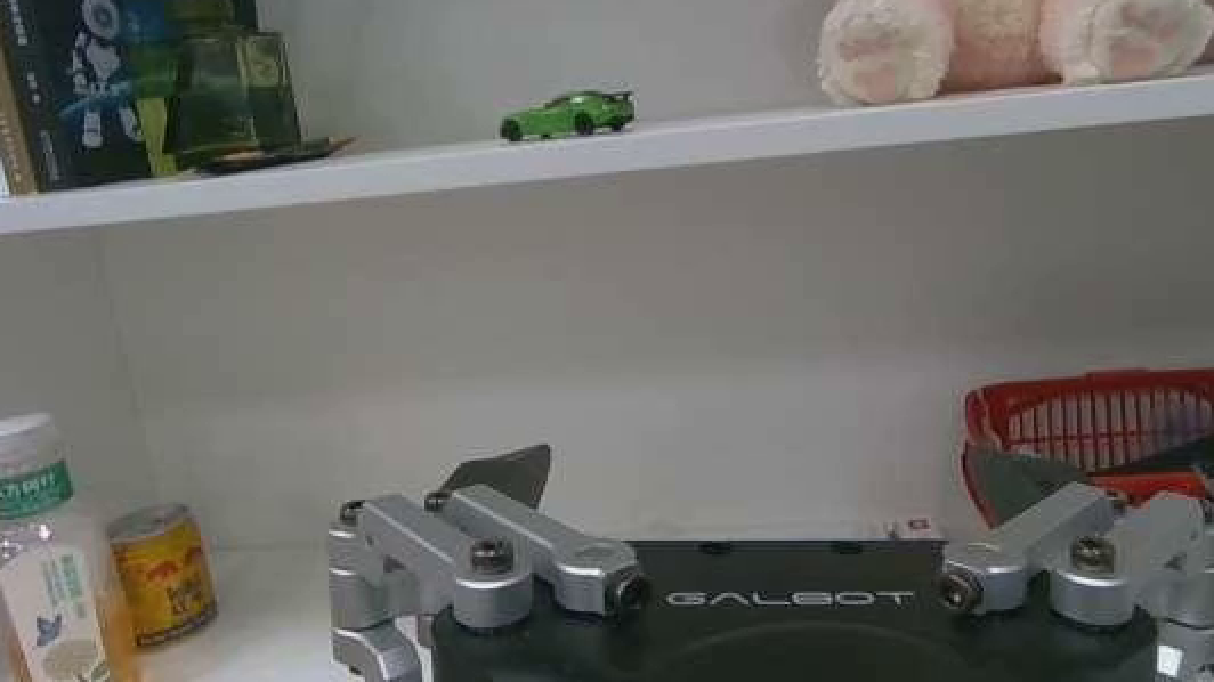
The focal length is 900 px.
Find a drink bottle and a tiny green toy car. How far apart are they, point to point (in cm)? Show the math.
Drink bottle: at (51, 598), depth ≈ 56.1 cm
Tiny green toy car: at (569, 112), depth ≈ 50.6 cm
Offset in the image plane ≈ 45.0 cm
Depth offset = 56.1 - 50.6 = 5.5 cm
Straight-line distance = √(offset in the image plane² + depth offset²) = √(45.0² + 5.5²) = 45.3 cm
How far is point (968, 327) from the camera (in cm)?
69.9
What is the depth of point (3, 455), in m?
0.555
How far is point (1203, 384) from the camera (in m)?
0.675
